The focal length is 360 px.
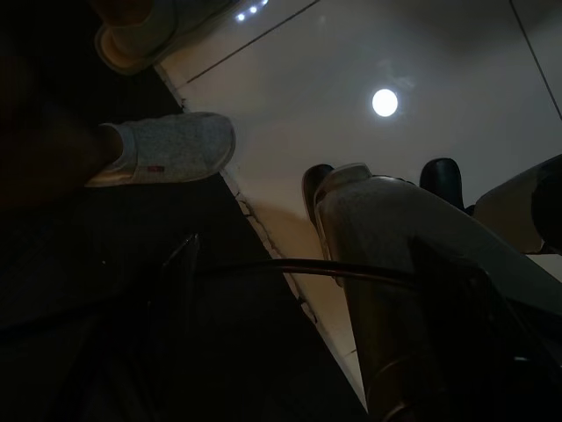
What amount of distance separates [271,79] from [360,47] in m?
0.158

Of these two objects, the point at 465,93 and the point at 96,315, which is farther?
the point at 465,93

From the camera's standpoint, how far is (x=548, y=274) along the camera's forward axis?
0.131 meters

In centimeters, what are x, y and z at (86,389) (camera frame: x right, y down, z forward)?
(-3.5, 3.3, 6.3)

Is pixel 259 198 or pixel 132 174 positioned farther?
pixel 259 198

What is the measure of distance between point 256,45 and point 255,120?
12.1 centimetres

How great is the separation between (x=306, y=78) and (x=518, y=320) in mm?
570

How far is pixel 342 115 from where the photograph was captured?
595 mm

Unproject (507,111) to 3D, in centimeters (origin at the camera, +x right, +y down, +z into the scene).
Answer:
(39.1, -16.1, 59.9)

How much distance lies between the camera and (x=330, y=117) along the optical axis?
0.594 meters

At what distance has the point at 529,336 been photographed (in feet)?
0.217

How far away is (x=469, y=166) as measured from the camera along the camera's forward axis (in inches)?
23.69

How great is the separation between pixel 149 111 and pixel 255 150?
18.0 cm

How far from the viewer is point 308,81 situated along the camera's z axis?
589mm

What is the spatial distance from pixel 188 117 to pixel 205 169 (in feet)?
0.267

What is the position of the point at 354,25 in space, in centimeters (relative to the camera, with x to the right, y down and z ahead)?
(12.0, -29.7, 58.0)

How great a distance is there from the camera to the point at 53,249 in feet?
1.820

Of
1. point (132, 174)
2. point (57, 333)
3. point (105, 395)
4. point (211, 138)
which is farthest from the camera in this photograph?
point (211, 138)

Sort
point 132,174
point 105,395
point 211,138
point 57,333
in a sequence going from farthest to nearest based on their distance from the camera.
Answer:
1. point 211,138
2. point 132,174
3. point 57,333
4. point 105,395

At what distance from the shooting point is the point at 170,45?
0.544 metres

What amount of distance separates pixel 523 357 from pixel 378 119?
57.3 centimetres

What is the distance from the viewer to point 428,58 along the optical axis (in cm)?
59.0
